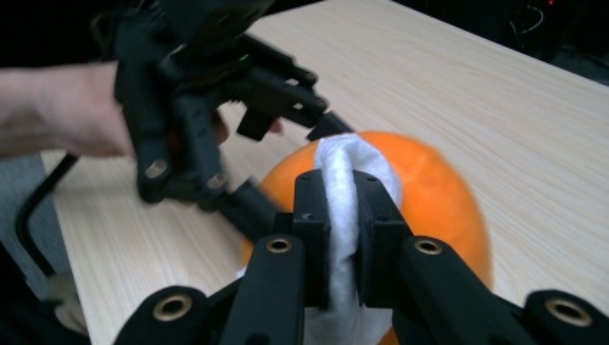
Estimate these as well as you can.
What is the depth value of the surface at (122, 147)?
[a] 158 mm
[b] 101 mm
a
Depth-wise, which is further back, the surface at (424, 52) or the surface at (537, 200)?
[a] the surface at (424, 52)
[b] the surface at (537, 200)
a
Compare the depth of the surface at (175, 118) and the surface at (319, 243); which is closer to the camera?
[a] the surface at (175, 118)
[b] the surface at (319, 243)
b
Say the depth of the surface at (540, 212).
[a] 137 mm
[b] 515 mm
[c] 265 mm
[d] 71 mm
c
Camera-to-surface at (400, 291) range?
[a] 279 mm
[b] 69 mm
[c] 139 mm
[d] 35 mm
b
